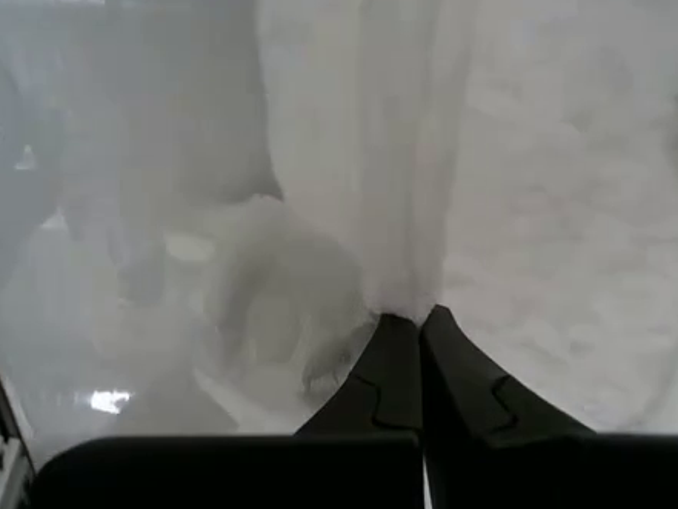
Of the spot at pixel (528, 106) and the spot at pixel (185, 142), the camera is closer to the spot at pixel (528, 106).
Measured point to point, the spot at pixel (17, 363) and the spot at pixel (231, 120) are 20.8cm apart.
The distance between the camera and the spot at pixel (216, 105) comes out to 19.5cm.
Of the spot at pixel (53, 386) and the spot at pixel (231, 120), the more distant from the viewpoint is the spot at pixel (53, 386).
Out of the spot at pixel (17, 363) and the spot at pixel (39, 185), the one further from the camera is the spot at pixel (17, 363).
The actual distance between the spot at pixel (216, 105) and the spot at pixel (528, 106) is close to 11.6cm.
